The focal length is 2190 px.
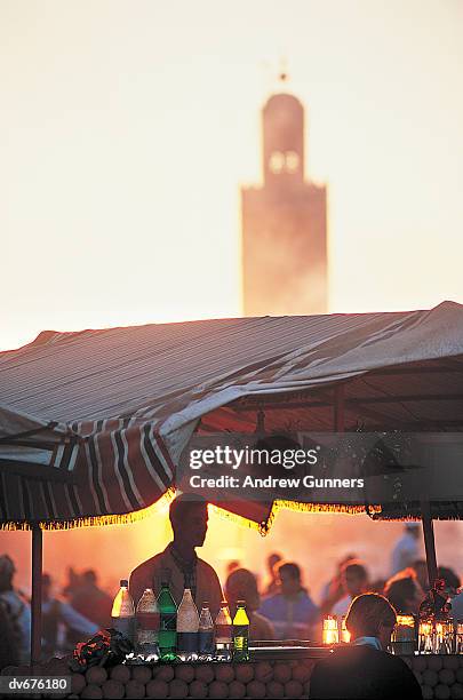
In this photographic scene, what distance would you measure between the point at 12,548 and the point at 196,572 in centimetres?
238

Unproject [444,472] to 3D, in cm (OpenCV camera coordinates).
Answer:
(95, 55, 976)

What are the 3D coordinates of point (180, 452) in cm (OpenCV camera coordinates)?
(-19, 38, 810)

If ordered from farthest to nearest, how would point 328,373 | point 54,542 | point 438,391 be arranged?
point 54,542 → point 438,391 → point 328,373

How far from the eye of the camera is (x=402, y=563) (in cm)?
1172

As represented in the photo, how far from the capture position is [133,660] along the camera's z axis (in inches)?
354

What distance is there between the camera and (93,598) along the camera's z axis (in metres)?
12.3

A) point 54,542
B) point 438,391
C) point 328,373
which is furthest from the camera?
point 54,542

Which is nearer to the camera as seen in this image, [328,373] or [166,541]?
[328,373]

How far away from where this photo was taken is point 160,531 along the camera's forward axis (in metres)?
11.7

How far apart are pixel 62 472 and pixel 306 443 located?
163cm

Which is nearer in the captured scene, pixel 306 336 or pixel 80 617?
pixel 306 336

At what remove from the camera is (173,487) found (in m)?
8.45

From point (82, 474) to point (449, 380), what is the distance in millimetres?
2738

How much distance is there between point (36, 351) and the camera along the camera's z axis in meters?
11.6

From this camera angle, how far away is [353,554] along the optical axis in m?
12.5

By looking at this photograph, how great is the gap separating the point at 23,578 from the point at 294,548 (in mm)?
2400

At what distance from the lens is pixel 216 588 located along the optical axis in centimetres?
1062

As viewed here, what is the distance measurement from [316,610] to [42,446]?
3.34 meters

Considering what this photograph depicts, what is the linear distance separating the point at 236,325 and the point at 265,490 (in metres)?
1.97

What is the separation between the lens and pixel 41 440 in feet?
27.1

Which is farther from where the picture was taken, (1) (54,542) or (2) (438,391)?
(1) (54,542)

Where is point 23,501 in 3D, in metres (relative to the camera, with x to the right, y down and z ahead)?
(-0.98, 0.71, 10.33)
